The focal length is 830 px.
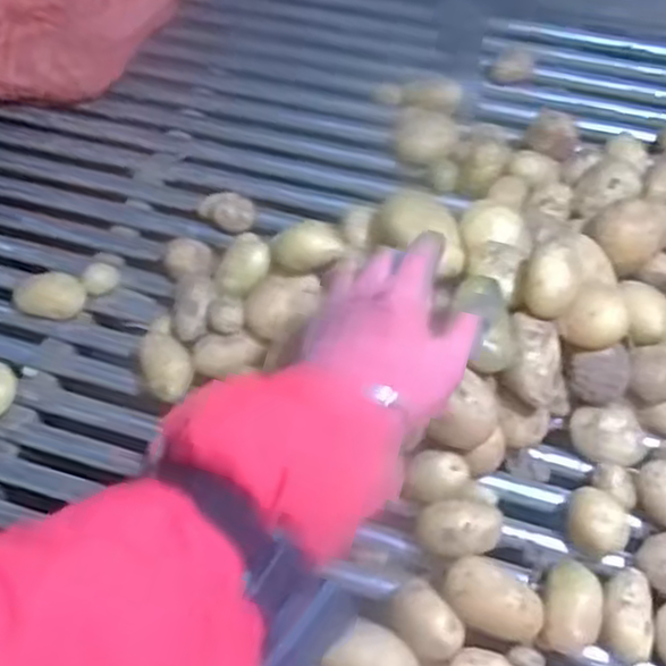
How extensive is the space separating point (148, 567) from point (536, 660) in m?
0.307

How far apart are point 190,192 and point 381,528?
1.221ft

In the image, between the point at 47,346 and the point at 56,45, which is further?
the point at 56,45

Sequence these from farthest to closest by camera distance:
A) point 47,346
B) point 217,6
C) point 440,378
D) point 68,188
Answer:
point 217,6, point 68,188, point 47,346, point 440,378

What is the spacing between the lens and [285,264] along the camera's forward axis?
0.650 metres

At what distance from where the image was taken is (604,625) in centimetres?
52.1

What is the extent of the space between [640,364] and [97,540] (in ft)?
1.309

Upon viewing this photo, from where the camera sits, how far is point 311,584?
405 millimetres

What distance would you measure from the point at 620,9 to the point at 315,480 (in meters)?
0.637

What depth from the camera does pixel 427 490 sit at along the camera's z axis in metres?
0.556

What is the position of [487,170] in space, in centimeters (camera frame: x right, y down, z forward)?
(12.9, -13.6, 69.2)

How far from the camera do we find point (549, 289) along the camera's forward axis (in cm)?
55.3

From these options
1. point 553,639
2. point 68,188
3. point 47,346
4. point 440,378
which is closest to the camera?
point 440,378

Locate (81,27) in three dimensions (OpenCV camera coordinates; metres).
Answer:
(-0.236, -0.286, 0.764)

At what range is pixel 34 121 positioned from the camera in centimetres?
79.8

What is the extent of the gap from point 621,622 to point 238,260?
0.371 m

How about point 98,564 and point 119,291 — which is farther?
point 119,291

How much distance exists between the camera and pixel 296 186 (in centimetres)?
76.9

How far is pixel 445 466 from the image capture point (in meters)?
0.553

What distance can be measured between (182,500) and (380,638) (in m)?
0.207

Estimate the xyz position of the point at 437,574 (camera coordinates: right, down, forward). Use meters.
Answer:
(0.067, 0.154, 0.545)

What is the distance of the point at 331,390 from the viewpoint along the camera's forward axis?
40.7 cm

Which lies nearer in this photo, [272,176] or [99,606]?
[99,606]
